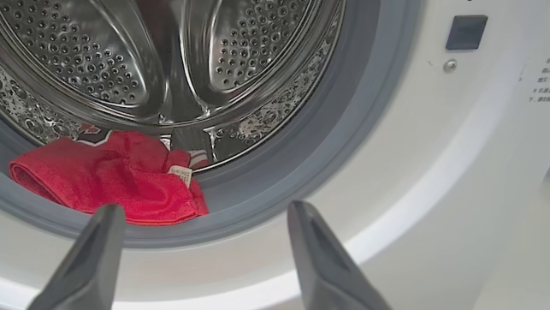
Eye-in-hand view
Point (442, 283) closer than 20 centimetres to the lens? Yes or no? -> no
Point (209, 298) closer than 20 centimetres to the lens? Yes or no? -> no
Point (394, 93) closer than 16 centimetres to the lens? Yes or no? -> no
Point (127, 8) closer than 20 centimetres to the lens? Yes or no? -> no
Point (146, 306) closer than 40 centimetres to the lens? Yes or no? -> yes
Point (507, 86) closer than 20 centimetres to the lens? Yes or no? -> no
